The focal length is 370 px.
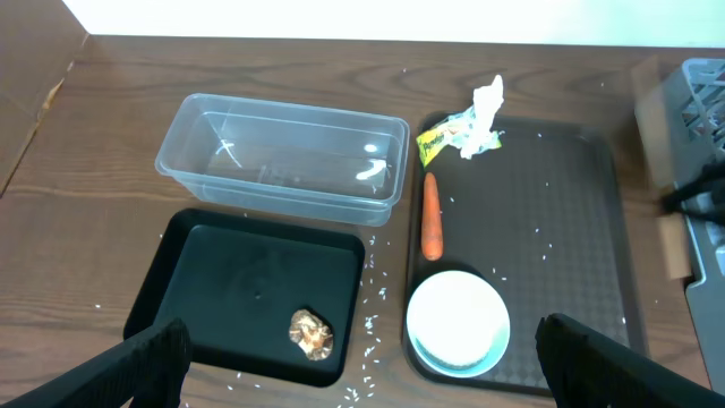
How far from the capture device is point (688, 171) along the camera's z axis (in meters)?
0.504

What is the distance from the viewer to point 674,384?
60mm

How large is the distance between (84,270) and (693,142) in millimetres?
865

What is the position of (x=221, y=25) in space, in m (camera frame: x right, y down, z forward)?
(-0.270, -0.335, 0.685)

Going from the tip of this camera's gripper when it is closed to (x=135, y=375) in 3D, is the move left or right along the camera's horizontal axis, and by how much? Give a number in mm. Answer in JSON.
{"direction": "left", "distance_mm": 45}

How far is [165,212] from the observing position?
547 mm

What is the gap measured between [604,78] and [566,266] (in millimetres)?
375

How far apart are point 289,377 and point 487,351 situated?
24.1 centimetres

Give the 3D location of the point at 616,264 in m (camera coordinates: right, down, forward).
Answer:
(0.346, 0.083, 0.502)

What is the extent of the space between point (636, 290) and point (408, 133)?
0.370m

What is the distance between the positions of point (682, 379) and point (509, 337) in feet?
1.455

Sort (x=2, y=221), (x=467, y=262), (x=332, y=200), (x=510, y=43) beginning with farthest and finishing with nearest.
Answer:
1. (x=510, y=43)
2. (x=2, y=221)
3. (x=467, y=262)
4. (x=332, y=200)

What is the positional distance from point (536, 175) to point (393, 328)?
1.043 feet

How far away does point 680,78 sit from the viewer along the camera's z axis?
1.747ft

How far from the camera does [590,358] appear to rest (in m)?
0.075

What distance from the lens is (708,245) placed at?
462mm

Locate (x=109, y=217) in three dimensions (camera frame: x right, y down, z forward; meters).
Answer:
(-0.383, 0.019, 0.546)

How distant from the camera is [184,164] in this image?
51.5cm

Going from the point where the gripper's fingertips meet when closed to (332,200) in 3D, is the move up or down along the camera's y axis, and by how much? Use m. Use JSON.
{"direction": "up", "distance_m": 0.039}

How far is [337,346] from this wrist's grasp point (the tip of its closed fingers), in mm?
396

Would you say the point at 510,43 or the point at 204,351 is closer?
the point at 204,351

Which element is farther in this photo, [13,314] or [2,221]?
[2,221]

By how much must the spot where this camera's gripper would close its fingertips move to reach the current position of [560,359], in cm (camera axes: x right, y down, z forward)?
(4.7, 0.3, -0.9)

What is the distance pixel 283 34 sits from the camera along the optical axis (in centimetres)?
69.9

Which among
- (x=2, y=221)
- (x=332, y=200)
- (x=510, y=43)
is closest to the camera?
(x=332, y=200)

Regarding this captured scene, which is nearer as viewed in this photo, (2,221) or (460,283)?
(460,283)

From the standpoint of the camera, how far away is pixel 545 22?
0.647 m
